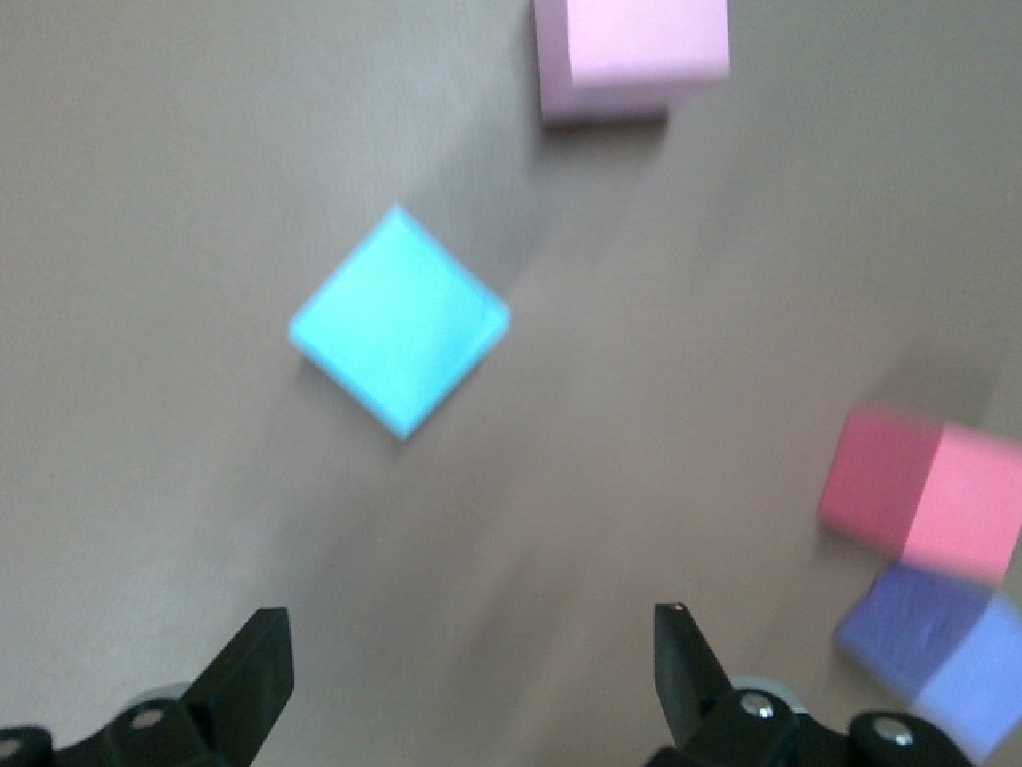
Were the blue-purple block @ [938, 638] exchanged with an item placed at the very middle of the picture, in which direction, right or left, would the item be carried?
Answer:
Right.
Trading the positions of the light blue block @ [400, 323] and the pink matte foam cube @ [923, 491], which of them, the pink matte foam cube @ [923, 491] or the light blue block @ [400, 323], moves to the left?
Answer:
The pink matte foam cube.
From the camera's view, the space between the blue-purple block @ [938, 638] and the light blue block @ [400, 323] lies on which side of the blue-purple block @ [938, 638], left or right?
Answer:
Left.
